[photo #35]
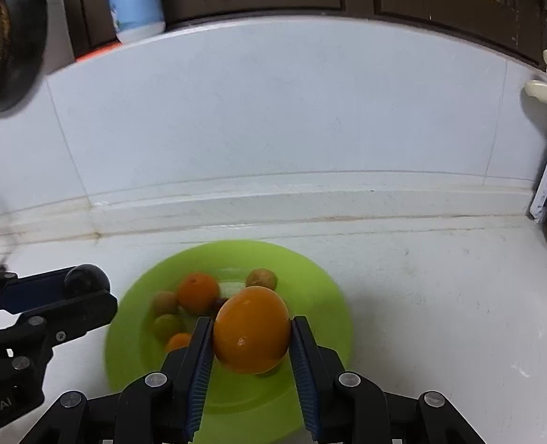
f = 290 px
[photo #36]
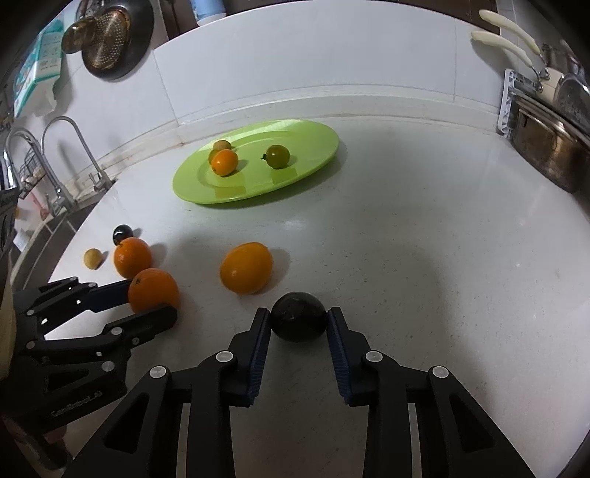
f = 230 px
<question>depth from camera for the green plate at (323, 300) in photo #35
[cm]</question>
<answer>~25.1 centimeters</answer>
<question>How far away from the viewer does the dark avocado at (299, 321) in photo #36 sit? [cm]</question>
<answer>~10.8 centimeters</answer>
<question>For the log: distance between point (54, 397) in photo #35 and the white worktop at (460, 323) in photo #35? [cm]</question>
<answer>~40.2 centimeters</answer>
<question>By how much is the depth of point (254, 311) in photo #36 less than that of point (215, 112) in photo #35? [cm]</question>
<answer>15.8 centimeters</answer>
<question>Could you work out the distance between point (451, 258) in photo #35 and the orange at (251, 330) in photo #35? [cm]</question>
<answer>~30.5 centimeters</answer>
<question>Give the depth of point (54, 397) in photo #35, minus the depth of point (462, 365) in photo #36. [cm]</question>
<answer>8.1 centimeters</answer>
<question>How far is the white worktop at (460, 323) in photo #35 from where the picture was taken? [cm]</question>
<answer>~23.3 centimeters</answer>
